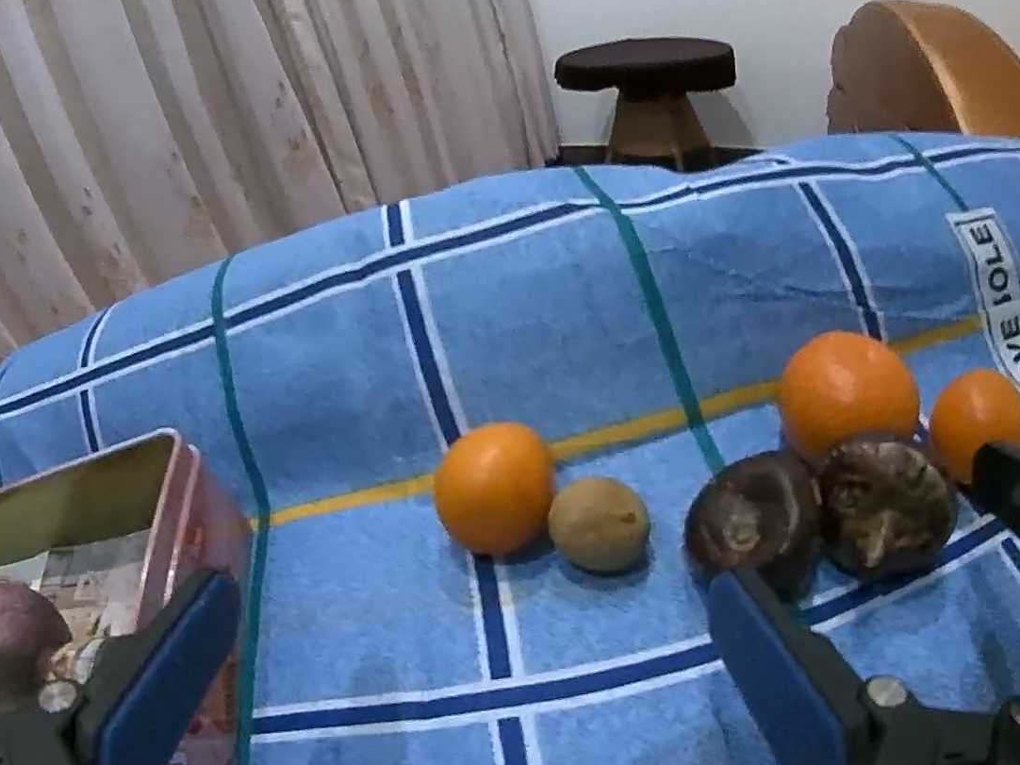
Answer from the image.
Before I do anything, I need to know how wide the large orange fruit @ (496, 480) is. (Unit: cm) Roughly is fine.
about 3 cm

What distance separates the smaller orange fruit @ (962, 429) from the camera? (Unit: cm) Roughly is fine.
about 12 cm

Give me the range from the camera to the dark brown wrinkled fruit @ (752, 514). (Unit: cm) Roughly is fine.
about 13 cm

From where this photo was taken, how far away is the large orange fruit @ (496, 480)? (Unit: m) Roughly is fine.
about 0.15 m

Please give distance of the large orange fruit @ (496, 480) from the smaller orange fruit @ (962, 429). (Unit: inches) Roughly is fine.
about 6 in

